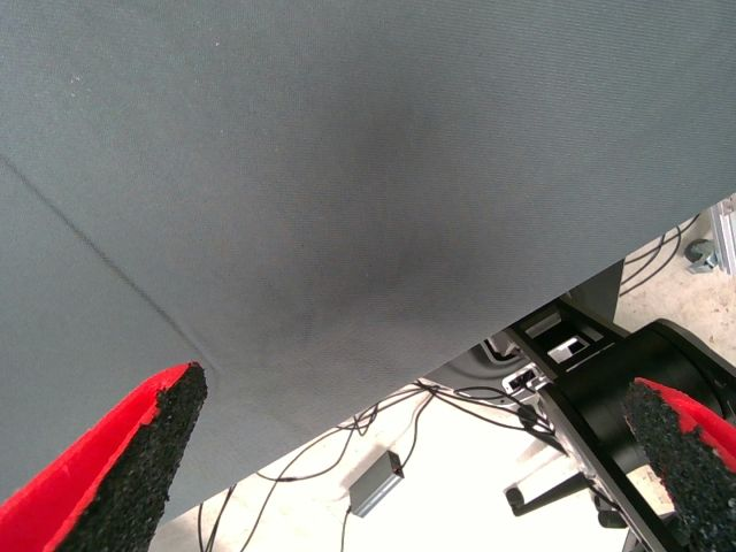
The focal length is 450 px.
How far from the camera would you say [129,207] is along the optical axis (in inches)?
7.14

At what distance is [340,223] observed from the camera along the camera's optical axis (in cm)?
20.1

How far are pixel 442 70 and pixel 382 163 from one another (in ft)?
0.145

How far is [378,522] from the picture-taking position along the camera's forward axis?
1532 mm

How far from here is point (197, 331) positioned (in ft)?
0.687

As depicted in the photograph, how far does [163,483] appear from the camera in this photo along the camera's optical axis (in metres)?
0.077

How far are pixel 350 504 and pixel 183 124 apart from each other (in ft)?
4.948

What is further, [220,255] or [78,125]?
[220,255]

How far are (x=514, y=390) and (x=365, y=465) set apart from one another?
64.4cm

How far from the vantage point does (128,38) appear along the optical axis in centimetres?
15.8

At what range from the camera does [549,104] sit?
19.5 centimetres

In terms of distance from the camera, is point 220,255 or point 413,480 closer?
point 220,255

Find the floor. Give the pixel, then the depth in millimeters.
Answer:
[443,489], 1521 millimeters

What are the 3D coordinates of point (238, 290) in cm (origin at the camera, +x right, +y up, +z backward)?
(-6.3, -0.4, -20.5)

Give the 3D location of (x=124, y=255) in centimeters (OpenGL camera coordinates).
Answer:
(-10.7, 1.1, -18.9)

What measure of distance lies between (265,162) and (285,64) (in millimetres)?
38

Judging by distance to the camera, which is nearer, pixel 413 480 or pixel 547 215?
pixel 547 215

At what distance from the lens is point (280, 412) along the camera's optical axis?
0.237 meters
